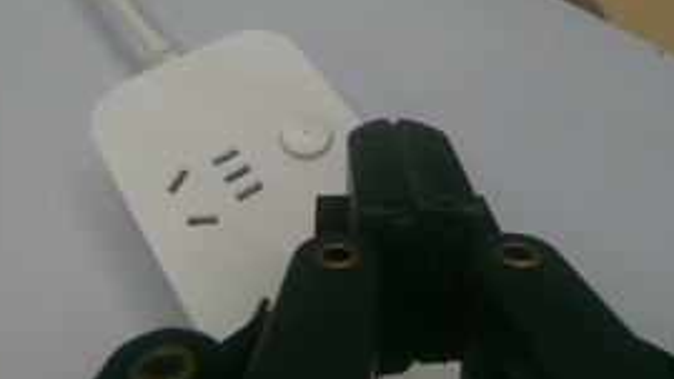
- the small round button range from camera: 15.4 cm
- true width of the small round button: 1.4 cm
